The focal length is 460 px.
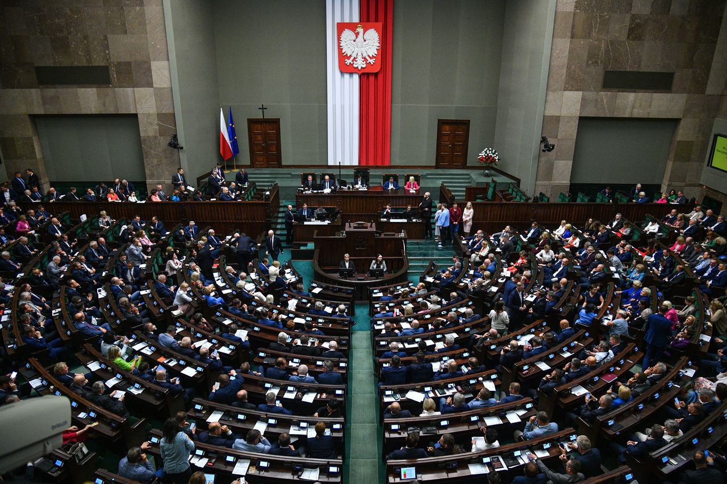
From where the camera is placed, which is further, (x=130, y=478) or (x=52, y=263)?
(x=52, y=263)

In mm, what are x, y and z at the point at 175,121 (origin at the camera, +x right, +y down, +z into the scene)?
(-7061, -4516, 17234)

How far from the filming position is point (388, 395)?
23.9ft

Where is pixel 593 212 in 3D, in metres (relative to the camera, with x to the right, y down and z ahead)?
(7.78, -1.00, 15.52)

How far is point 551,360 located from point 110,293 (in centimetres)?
894

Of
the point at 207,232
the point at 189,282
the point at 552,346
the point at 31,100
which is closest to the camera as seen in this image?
the point at 552,346

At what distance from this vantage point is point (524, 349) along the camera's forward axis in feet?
27.9

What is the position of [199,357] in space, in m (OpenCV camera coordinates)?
(-2.88, 2.03, 8.09)

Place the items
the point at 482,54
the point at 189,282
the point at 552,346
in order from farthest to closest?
the point at 482,54
the point at 189,282
the point at 552,346

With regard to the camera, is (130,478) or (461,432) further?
(461,432)

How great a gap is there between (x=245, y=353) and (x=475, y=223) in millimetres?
9454

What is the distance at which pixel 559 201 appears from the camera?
17.4 meters

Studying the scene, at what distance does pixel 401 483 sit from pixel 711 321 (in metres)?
7.16

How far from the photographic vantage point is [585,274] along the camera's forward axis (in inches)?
470

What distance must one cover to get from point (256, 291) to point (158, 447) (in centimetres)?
516

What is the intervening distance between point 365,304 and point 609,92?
1255cm

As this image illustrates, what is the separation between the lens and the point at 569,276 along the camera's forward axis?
37.7 ft

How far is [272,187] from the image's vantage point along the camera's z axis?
1728cm

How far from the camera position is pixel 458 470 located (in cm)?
575

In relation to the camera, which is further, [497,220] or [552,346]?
[497,220]

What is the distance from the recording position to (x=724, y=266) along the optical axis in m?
10.6

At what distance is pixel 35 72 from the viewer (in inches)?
664

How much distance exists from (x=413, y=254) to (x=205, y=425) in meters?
9.27
